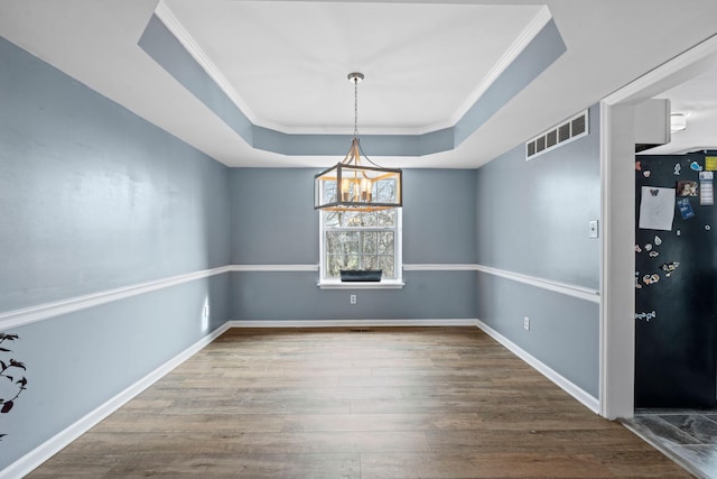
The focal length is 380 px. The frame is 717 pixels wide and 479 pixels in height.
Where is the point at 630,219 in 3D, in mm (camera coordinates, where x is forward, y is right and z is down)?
(2549, 1842, -137)

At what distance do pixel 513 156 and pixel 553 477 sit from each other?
3.06 meters

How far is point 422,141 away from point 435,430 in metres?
3.18

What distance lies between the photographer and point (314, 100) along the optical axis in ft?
11.7

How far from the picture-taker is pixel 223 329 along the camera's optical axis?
15.9ft

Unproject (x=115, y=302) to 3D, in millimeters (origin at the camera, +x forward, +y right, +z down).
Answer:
(2713, -1750, 453)

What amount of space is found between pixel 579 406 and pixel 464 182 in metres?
3.18

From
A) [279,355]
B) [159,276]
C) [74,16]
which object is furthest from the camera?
[279,355]

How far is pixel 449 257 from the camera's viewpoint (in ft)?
17.1

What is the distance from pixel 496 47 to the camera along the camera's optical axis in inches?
101

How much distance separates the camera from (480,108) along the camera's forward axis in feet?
10.9

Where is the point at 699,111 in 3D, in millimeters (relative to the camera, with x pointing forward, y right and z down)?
(3359, 3049, -1141)

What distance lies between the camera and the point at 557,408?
2711 mm

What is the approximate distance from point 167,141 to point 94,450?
2471 mm

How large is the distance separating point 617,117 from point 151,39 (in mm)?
2952

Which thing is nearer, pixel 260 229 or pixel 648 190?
pixel 648 190

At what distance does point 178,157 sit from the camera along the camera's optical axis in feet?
12.0

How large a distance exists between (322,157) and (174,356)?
2.69 metres

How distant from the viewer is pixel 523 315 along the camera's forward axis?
12.5 ft

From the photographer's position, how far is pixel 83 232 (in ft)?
7.88

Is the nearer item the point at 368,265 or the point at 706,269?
the point at 706,269

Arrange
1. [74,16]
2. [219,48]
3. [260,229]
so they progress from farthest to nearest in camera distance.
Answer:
[260,229]
[219,48]
[74,16]

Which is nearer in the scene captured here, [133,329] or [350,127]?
[133,329]
